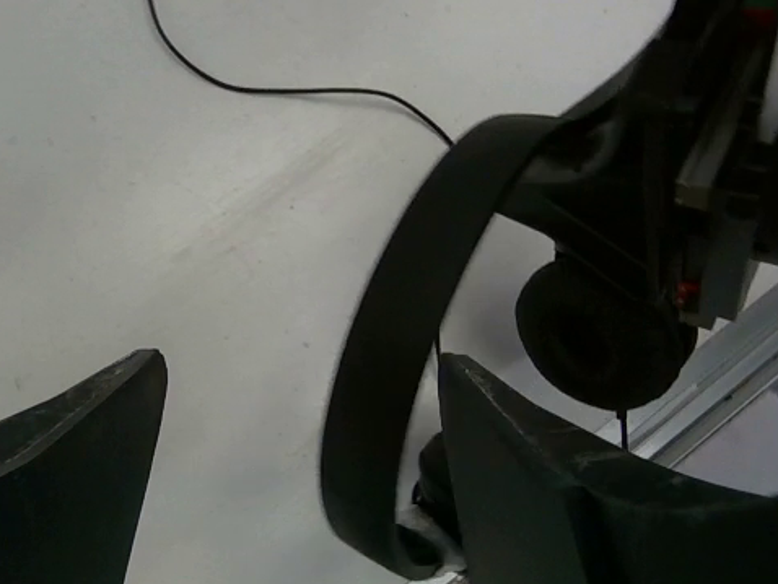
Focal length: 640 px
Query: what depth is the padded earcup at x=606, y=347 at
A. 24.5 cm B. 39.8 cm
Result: A. 24.5 cm
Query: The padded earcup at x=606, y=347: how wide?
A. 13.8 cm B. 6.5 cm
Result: B. 6.5 cm
